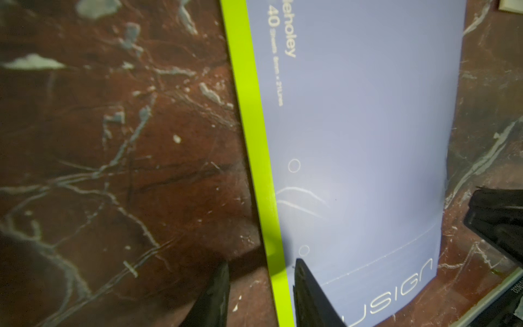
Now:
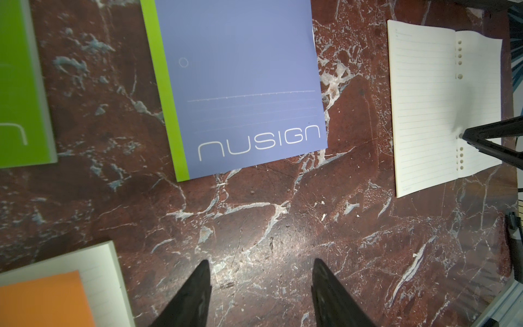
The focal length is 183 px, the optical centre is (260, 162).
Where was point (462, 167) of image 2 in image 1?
out of view
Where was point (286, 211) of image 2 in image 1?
out of view
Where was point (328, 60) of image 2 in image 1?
out of view
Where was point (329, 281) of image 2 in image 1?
on the gripper
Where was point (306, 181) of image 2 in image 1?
out of view
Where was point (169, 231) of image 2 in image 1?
out of view
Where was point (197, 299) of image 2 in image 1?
on the gripper
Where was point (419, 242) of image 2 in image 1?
[508, 116]
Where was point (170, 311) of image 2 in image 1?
on the gripper
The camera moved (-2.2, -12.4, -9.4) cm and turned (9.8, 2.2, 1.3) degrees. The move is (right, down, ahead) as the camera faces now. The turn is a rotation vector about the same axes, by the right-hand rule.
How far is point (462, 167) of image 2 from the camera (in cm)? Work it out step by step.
Match in image 1: out of view, so can't triangulate
Depth ≈ 30.0 cm
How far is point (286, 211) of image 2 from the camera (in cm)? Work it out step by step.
Match in image 1: out of view, so can't triangulate
Depth ≈ 18.5 cm
